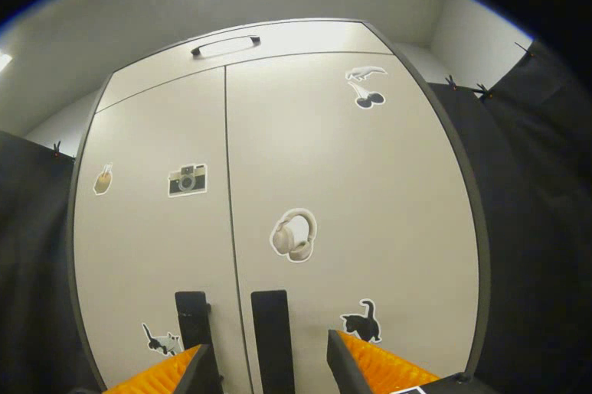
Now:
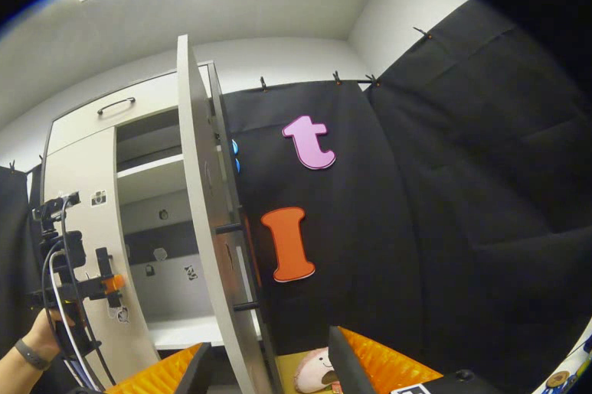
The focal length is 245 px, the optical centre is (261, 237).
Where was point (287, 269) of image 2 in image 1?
hidden
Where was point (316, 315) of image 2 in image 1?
hidden
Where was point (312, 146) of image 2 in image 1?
hidden
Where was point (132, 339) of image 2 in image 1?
hidden
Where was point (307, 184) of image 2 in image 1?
hidden
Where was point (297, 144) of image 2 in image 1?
hidden
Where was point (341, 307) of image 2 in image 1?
hidden
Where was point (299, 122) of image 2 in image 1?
hidden
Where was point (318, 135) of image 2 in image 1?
hidden
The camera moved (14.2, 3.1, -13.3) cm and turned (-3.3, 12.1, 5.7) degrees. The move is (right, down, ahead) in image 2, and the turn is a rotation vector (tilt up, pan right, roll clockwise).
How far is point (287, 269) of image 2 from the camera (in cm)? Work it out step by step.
In image 1: hidden, so can't triangulate
Estimated depth: about 87.1 cm
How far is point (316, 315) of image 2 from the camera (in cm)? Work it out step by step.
In image 1: hidden, so can't triangulate
Estimated depth: about 86.5 cm
